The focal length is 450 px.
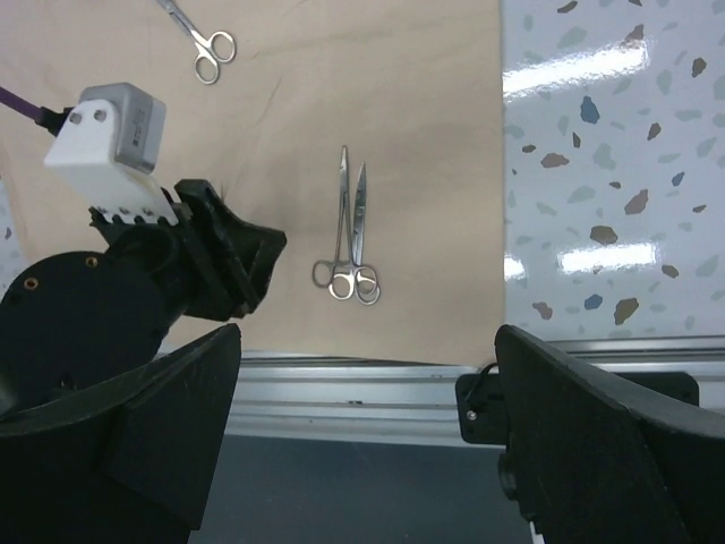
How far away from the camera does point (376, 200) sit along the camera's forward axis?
0.413 meters

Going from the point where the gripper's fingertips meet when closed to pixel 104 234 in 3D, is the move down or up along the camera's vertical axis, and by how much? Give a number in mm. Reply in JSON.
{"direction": "up", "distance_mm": 46}

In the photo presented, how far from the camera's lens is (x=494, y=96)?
360 mm

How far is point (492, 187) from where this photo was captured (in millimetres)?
378

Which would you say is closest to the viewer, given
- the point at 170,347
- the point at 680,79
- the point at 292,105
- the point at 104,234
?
the point at 104,234

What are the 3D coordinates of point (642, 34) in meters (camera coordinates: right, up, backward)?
(0.197, 0.178, -0.320)

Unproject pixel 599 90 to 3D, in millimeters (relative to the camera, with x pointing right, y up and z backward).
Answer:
(174, 144, -337)

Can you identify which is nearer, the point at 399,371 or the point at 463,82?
the point at 463,82

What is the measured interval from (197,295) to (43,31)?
424 mm

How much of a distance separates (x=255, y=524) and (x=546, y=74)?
1.970 ft

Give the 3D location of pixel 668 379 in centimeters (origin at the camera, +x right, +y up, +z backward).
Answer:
(24.9, -8.4, -36.9)

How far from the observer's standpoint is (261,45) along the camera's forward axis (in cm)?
41.1

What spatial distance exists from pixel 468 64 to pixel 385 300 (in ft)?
0.720

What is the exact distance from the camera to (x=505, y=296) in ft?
1.305

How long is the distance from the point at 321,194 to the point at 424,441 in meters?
0.271

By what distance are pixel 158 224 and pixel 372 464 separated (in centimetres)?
35.2

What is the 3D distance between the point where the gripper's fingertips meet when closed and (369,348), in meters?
0.308

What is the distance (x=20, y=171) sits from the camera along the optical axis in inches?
21.57

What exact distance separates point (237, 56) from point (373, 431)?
1.315 feet

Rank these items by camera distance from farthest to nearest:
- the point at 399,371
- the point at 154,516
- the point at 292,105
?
the point at 399,371 → the point at 292,105 → the point at 154,516

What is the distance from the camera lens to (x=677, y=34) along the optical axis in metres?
0.313

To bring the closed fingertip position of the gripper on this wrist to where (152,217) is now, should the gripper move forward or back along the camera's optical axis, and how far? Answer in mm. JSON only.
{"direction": "forward", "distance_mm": 107}

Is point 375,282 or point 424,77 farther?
point 375,282

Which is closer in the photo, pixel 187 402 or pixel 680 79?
pixel 187 402

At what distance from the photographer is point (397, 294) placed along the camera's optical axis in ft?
1.409

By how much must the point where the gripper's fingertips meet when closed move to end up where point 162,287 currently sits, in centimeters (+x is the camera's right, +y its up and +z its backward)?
(-11.9, 1.3, -10.6)

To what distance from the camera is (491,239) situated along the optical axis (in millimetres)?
389
